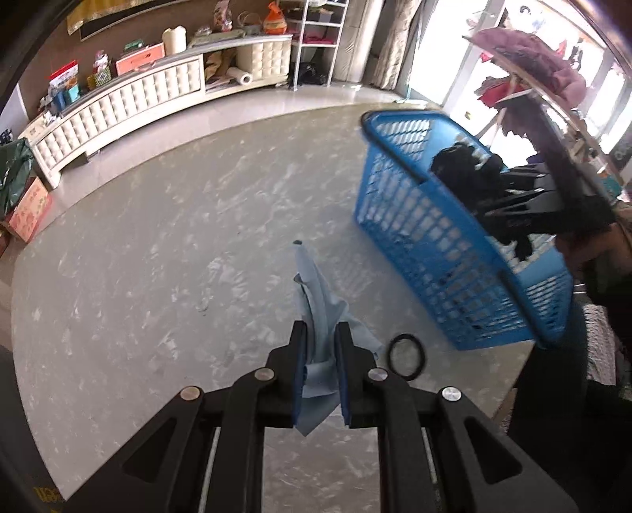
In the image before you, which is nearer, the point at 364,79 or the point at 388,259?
the point at 388,259

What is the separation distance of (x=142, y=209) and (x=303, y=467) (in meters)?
0.359

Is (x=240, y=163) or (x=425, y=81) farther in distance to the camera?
(x=425, y=81)

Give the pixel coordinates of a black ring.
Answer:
[407, 357]

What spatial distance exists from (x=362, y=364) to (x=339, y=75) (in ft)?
6.572

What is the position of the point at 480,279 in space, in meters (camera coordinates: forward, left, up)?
(0.166, -0.133, -0.012)

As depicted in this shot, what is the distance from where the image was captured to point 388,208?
0.226 metres

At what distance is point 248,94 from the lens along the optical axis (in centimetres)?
123.5

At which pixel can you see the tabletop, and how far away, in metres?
(138, 276), 0.218 metres

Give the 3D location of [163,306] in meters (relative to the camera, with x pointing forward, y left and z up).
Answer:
(0.210, 0.160, -0.043)

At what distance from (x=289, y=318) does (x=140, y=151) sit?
4.182 ft

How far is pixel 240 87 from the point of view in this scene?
115.7 cm

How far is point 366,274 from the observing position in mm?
263

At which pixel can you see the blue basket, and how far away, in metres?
(435, 252), 0.200 metres

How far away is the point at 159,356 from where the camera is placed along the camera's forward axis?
0.185 m

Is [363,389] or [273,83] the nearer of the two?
[363,389]

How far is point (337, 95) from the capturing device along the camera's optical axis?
4.581ft

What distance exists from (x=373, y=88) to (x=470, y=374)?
213.4 centimetres

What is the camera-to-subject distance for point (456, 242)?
173 mm

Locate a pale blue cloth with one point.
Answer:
(316, 300)

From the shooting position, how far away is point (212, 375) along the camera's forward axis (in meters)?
0.188
